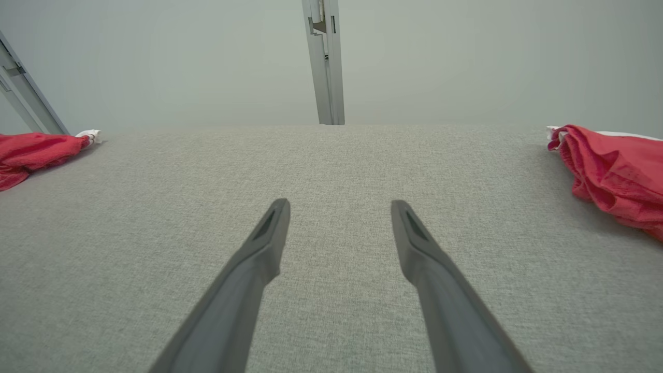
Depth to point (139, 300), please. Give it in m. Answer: In camera coordinates, point (139, 300) has a depth of 0.189 m.
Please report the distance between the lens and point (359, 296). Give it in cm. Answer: From the viewpoint of this photo, point (359, 296) is 17.5 cm away.
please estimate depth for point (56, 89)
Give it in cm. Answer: Point (56, 89) lies at roughly 81.4 cm from the camera.
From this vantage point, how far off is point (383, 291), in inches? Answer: Relative to the camera, point (383, 291) sits at a depth of 6.9 in.
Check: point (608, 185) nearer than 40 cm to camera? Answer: Yes
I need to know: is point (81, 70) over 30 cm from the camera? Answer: Yes
